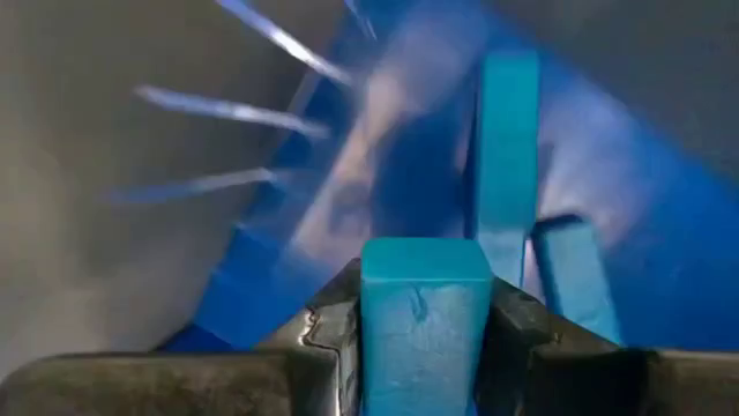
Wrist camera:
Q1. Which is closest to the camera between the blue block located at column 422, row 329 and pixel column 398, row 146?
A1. blue block located at column 422, row 329

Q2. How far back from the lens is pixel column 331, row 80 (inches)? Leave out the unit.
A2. 7.7

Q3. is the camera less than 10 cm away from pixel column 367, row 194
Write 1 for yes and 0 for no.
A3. 0

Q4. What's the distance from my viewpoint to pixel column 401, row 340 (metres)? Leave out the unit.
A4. 0.076

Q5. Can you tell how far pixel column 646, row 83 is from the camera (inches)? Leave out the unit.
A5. 7.2

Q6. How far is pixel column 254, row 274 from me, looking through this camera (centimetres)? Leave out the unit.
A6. 21.5

